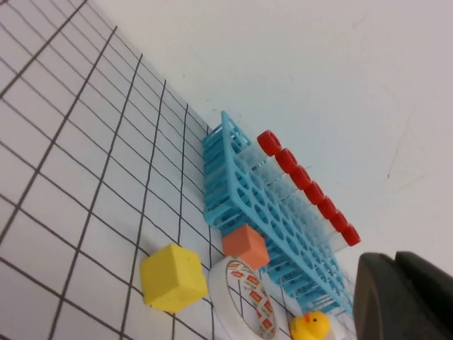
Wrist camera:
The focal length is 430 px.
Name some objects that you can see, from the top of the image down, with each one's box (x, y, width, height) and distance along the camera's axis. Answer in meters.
- blue test tube rack: [202, 111, 150, 204], 0.502 m
- test tube with red cap: [237, 130, 45, 39], 0.499 m
- test tube with red cap: [253, 148, 45, 38], 0.508 m
- test tube with red cap: [269, 165, 42, 35], 0.523 m
- test tube with red cap: [283, 181, 42, 34], 0.552 m
- orange block: [222, 225, 48, 45], 0.460 m
- test tube with red cap: [329, 225, 32, 28], 0.582 m
- yellow block: [141, 244, 67, 68], 0.299 m
- white tape roll: [208, 256, 71, 84], 0.442 m
- yellow rubber duck: [290, 311, 41, 29], 0.495 m

